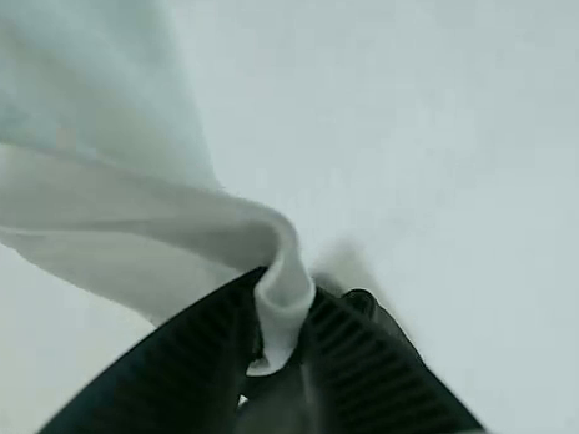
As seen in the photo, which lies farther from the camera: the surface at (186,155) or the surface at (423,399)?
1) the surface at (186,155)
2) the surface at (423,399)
1
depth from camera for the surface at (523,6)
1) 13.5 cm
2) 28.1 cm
2
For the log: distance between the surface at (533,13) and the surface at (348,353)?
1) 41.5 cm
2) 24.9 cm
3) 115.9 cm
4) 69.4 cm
2
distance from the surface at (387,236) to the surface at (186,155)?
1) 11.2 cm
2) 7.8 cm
1
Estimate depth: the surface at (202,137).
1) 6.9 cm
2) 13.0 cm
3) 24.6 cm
3
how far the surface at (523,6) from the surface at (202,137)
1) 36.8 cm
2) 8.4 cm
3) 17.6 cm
3
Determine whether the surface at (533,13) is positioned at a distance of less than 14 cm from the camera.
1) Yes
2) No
2
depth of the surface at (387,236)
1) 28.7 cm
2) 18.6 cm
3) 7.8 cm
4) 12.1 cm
1
